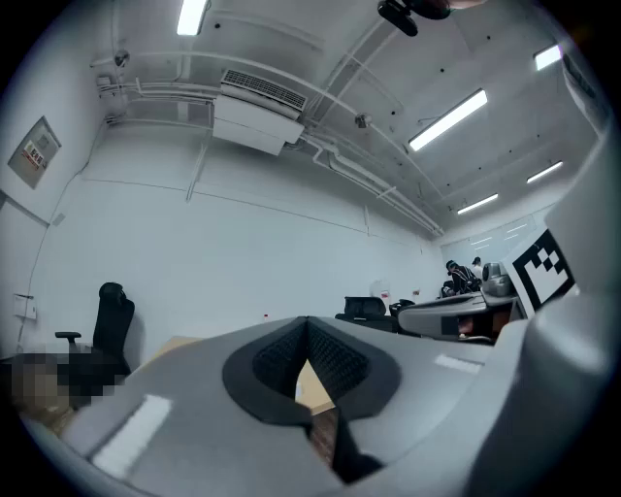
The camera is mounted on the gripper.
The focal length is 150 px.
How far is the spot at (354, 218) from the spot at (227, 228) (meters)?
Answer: 1.993 meters
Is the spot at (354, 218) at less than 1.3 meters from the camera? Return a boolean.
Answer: False
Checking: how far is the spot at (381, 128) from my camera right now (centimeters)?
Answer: 202.5 centimeters
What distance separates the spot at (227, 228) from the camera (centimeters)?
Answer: 135.3 centimeters
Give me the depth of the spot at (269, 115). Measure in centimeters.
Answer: 121.4 centimeters
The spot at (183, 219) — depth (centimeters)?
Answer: 114.0 centimeters
